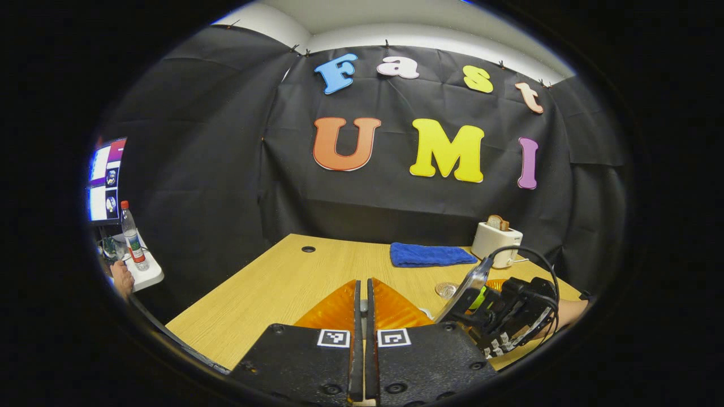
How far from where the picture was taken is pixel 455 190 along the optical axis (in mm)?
691

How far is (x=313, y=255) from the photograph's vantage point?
606 mm

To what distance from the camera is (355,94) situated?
0.749 metres

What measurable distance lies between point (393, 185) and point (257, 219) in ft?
2.217

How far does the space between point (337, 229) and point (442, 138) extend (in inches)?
25.71

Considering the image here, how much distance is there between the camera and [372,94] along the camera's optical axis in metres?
0.734

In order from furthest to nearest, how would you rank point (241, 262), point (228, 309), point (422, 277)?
point (241, 262)
point (422, 277)
point (228, 309)

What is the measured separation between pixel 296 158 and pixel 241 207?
1.214 ft

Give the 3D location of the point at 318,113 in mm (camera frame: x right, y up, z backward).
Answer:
(-223, 542, -784)

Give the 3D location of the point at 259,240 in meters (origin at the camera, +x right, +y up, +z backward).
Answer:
(-0.524, -0.192, -0.802)

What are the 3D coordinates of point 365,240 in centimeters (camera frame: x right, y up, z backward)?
(1.6, -16.6, -78.1)

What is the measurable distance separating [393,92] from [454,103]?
0.306 m

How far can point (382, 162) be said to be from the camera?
742mm

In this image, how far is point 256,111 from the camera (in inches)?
26.57

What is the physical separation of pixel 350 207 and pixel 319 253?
0.855 ft

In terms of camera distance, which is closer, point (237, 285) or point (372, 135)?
point (237, 285)

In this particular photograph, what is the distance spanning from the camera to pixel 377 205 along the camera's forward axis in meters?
0.751

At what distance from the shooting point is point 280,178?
0.809 metres

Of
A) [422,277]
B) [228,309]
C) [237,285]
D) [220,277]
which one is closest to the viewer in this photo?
[228,309]

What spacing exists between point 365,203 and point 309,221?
11.15 inches

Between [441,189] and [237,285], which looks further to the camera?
[441,189]

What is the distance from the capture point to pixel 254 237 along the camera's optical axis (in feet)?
2.541

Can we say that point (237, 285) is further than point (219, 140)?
No
